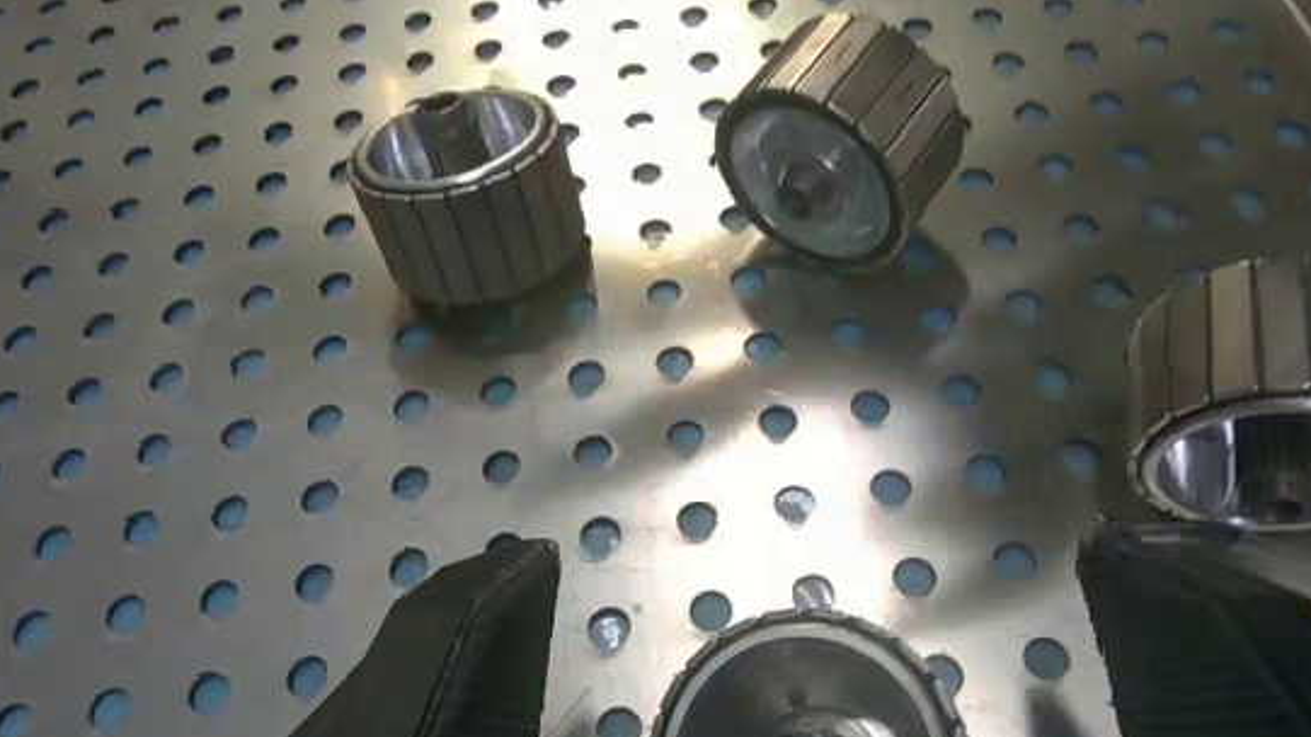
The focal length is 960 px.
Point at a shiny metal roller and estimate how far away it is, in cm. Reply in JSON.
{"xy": [1283, 398], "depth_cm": 11.1}
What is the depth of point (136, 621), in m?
0.143
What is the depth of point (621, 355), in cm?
16.1
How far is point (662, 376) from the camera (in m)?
0.158
